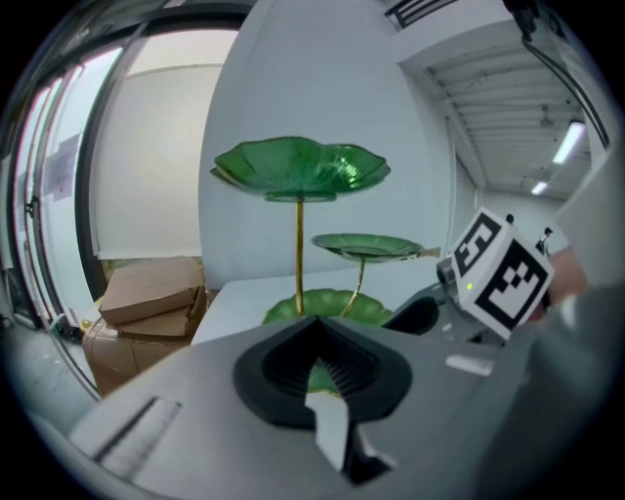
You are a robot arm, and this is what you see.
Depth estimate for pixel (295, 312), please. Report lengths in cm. about 29.0cm
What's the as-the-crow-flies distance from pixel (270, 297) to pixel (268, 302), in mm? about 24mm
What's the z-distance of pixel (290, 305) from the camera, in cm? about 29.6cm
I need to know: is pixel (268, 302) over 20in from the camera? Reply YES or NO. NO
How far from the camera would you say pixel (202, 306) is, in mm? about 345mm
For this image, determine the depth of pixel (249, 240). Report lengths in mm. about 513mm
